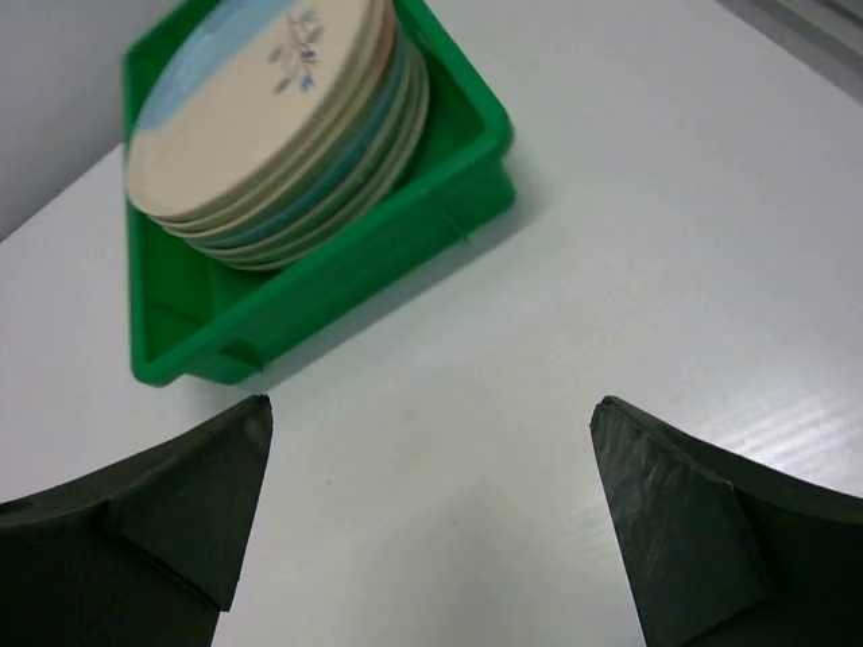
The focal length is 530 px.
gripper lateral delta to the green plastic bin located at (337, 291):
Left: 52 mm.
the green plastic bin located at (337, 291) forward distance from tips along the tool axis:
125 mm.
